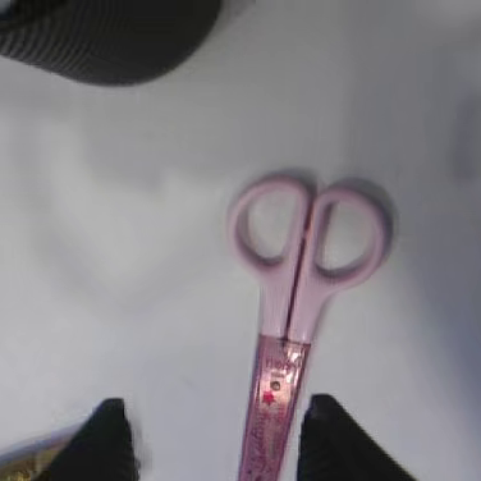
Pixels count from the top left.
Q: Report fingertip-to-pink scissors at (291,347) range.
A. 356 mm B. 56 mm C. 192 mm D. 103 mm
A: D. 103 mm
